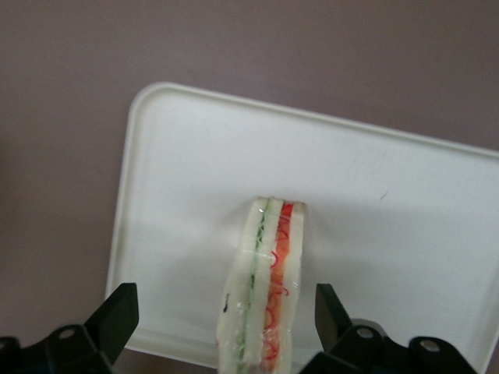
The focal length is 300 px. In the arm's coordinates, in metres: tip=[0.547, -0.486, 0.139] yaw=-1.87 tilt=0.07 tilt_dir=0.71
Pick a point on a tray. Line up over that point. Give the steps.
Tray: at (402, 224)
Spot straight below the gripper: (243, 236)
Error right in the image ~ 0.149 m
Error up in the image ~ 0.003 m
Image right, in the arm's axes = (cos(yaw), sin(yaw)) = (cos(-1.87), sin(-1.87)) = (-0.295, -0.956)
Image up, in the arm's axes = (-sin(yaw), cos(yaw)) = (0.956, -0.295)
Move = error right * image right + error up * image up = 0.149 * (-0.295, -0.956) + 0.003 * (0.956, -0.295) = (-0.041, -0.143) m
Goal = tip + move = (0.547, -0.486) + (-0.041, -0.143) = (0.506, -0.629) m
Distance to move = sqrt((-0.041)**2 + (-0.143)**2) = 0.149 m
Already lined up (within 0.02 m)? 0.149 >= 0.02, so no
